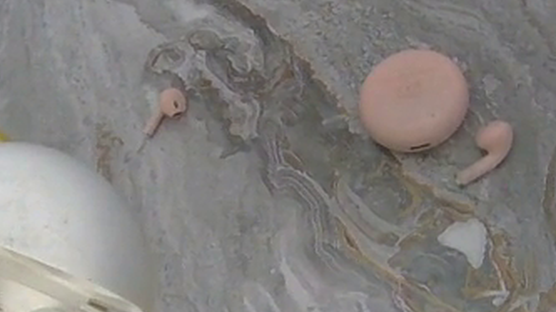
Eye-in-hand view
Prompt: After a quarter turn to the right, which edge would the small pink earbud at [172, 100] be closer to, the top or bottom?
Response: Top.

Prompt: If you stuck a marker halfway between the small pink earbud at [172, 100] and the pink round disc, which side of the marker would the small pink earbud at [172, 100] be on, right or left?
Response: Left.

Prompt: Where should a text box go to avoid covering the pink round disc, right or left?
Response: Left.

Prompt: Suppose a toy car drives from the charging case at [47, 234] straight to the photo's left side. Does it have to cross the middle of the photo?
Response: No.

Prompt: If the charging case at [47, 234] were pushed a little toward the right edge of the frame, would it get farther from the centre?
Response: No.

